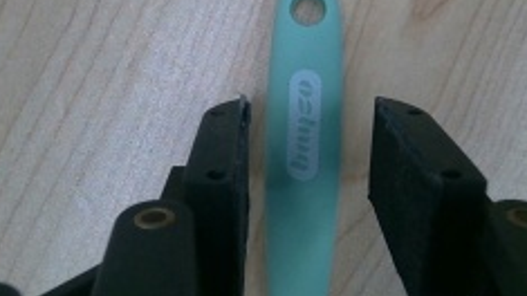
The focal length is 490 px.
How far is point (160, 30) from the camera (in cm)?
11.7
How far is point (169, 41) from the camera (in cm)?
11.7
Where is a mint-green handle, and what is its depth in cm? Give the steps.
Location: (303, 86)
Edge pixels: (267, 176), (336, 178)
Span in the image = √((336 − 267)² + (178 − 176)²) = 69 px
Real span ≈ 1.6 cm
Depth = focal length × real span / span in the image = 490 × 1.6 / 69 = 11.4 cm
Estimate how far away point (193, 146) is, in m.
0.08
